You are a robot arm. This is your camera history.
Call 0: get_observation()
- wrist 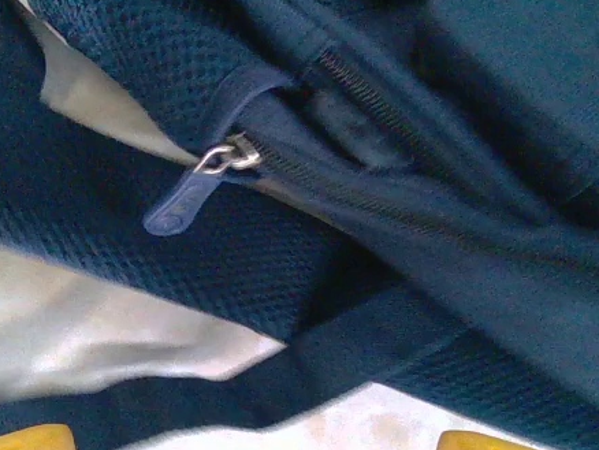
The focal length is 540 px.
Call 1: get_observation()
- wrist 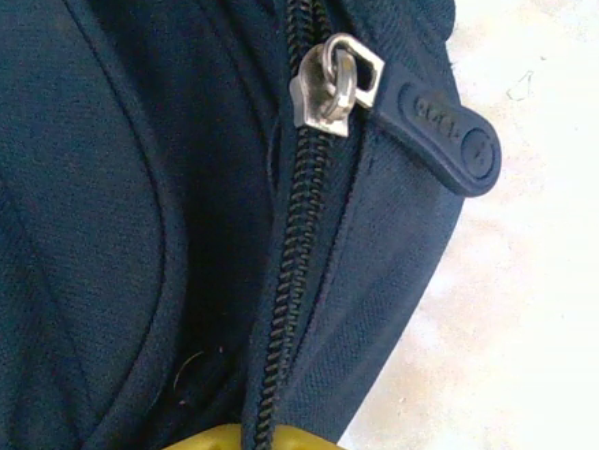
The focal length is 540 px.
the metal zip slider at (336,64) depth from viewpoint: 0.076 metres
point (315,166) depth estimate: 0.076 metres
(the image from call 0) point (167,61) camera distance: 0.140 metres
